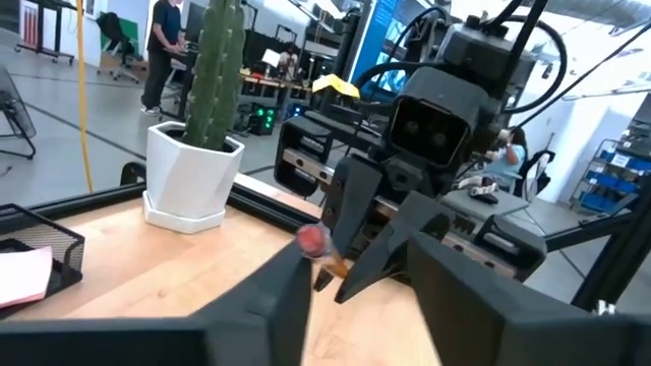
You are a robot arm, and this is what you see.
For alignment with the white plant pot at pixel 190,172, is a rightward move of the end effector required? (Y/N)

N.

Are the gripper fingertips closer than 80cm to the black organizer at pixel 31,233? (Y/N)

Y.

Quick check: fingertips to the white plant pot, along the approach axis, how far? (in centimetres)

~34.9cm.

